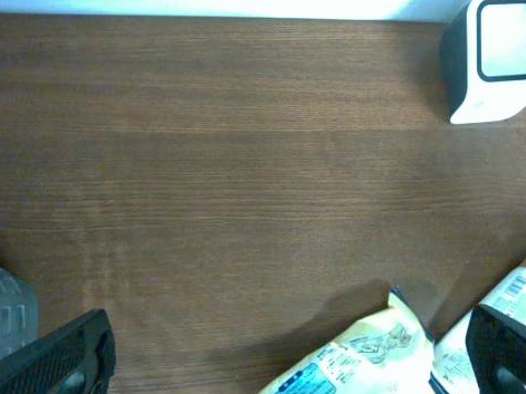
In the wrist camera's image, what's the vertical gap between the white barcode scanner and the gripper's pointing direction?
up 0.055 m
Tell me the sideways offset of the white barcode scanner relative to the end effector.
right 0.214 m
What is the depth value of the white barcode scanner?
0.391 m
